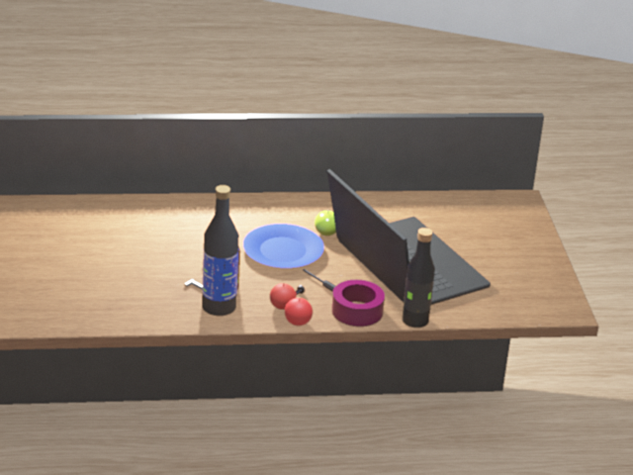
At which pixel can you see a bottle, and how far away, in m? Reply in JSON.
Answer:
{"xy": [419, 283], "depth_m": 3.634}

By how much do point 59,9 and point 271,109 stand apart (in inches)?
43.46

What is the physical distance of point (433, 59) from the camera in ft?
20.917

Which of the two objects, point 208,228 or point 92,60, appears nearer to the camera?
point 208,228

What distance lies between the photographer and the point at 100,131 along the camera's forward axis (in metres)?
4.084

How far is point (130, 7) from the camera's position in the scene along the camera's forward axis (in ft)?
21.661

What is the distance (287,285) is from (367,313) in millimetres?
188

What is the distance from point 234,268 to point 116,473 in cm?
90.0

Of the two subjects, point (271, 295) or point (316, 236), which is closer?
point (271, 295)

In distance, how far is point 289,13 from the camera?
664.4 centimetres

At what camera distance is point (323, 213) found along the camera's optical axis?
13.031 feet

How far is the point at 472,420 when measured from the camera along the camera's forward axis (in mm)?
4560

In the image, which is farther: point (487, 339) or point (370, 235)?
point (487, 339)

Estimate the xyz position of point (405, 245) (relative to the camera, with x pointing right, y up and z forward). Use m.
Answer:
(0.190, -0.018, 3.633)

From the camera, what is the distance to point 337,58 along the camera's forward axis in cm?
633.4

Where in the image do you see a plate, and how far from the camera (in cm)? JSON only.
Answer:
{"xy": [283, 245], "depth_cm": 393.6}

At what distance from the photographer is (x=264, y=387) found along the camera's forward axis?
14.988 ft

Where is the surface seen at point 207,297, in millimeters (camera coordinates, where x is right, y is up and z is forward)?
(-238, -130, 3676)

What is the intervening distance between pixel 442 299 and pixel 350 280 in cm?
21.3
